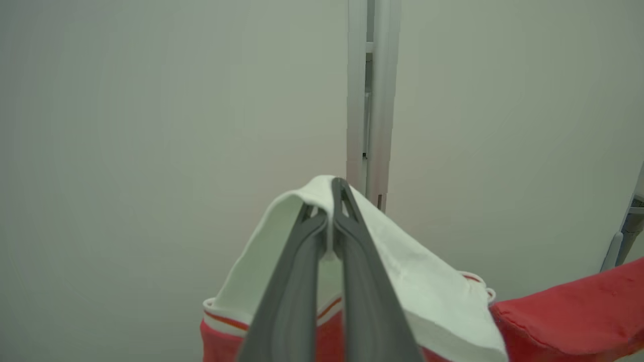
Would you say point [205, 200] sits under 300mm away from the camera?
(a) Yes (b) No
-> (b)
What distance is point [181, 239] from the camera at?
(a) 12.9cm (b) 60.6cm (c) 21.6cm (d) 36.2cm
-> (d)
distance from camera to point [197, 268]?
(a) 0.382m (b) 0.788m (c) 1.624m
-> (a)
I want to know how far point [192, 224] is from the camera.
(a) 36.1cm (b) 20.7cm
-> (a)
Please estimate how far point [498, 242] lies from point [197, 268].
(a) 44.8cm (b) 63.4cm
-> (b)
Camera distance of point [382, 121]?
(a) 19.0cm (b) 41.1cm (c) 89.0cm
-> (b)
